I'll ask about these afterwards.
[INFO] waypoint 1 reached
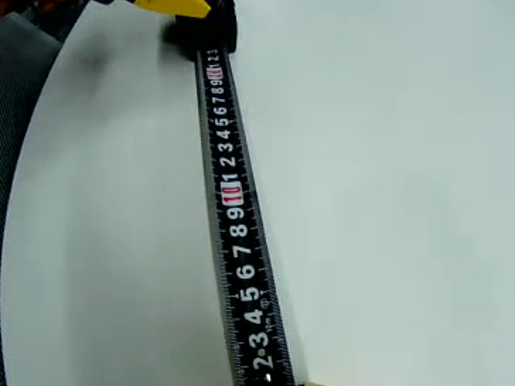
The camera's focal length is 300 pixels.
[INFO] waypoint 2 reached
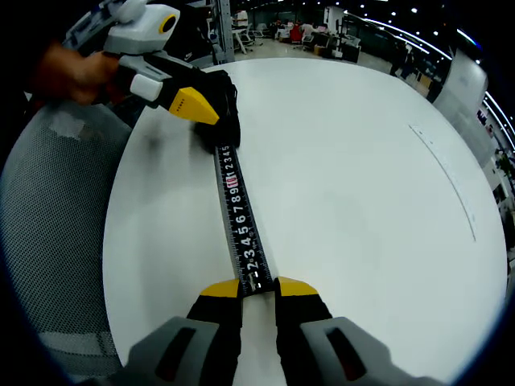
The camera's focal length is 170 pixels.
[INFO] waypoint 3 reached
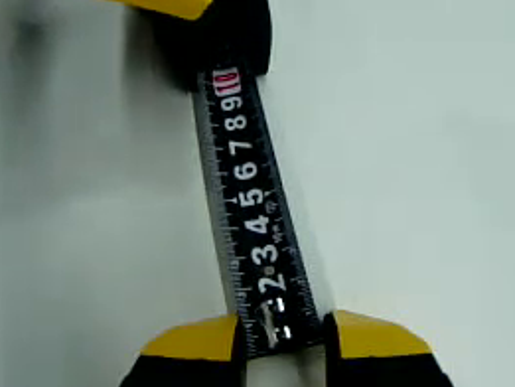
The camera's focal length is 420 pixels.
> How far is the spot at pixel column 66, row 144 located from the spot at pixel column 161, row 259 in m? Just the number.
0.070
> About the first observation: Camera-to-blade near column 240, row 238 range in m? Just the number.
0.139
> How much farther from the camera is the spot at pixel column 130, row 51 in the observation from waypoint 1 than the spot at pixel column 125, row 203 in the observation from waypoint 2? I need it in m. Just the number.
0.080
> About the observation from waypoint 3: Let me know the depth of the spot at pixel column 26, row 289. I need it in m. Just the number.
0.147
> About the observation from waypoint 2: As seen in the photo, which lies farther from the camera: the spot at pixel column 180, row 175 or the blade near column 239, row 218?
spot at pixel column 180, row 175
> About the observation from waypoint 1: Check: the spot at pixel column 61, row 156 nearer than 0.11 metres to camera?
No.
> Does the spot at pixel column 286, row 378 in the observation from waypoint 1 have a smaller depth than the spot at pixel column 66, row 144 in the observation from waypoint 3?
Yes.
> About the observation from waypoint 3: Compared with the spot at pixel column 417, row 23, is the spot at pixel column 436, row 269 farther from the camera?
No.
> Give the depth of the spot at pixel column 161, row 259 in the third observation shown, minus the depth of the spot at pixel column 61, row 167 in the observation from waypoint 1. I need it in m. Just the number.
-0.041
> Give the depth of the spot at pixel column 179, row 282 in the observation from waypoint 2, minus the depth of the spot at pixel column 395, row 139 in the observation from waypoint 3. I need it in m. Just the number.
-0.031
